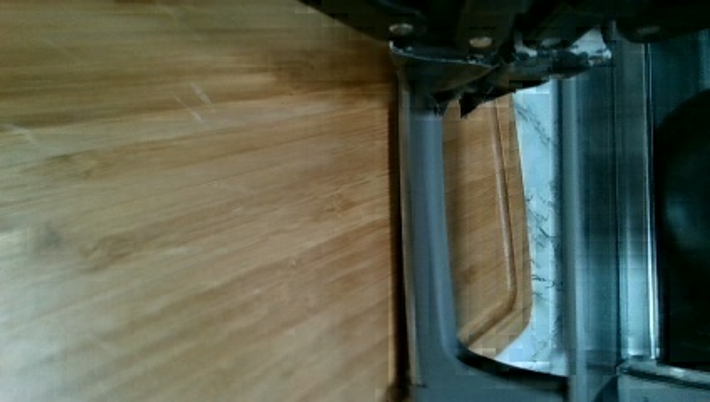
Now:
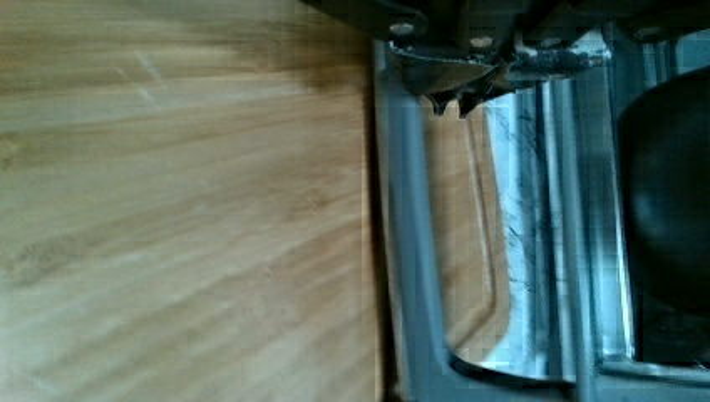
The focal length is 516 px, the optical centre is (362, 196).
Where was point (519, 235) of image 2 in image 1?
[550, 236]
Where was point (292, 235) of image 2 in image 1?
[317, 234]
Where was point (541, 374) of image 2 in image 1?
[566, 370]
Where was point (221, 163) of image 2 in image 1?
[258, 172]
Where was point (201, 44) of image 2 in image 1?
[244, 71]
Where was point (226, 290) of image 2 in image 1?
[258, 279]
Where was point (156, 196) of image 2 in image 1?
[202, 200]
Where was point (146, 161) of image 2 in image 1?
[195, 171]
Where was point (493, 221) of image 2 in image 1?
[518, 223]
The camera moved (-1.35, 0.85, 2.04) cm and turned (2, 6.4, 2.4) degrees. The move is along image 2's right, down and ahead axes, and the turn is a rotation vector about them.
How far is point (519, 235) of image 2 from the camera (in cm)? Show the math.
Match in image 1: (550, 236)
Lens distortion: small
Corrected for the turn = (550, 236) rotated by (-2, -6.4, -2.4) degrees = (489, 246)
Disparity in x = 489 − 519 = -30 px
Pixels from centre = 489 − 362 = 127 px
Depth = (focal length × move right − pixels from centre × move ahead) ÷ disparity = (516 × (-1.35) − 127 × 2.04) ÷ (-30) = (-696.6 − 259.08) ÷ (-30) = -955.68 ÷ (-30) = 31.9 cm
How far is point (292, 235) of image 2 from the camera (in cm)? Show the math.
Match in image 1: (317, 234)
Lens distortion: small
Corrected for the turn = (317, 234) rotated by (-2, -6.4, -2.4) degrees = (260, 256)
Disparity in x = 260 − 292 = -32 px
Pixels from centre = 260 − 362 = -102 px
Depth = (focal length × move right − pixels from centre × move ahead) ÷ disparity = (516 × (-1.35) − (-102) × 2.04) ÷ (-32) = (-696.6 − (-208.08)) ÷ (-32) = -488.52 ÷ (-32) = 15.3 cm
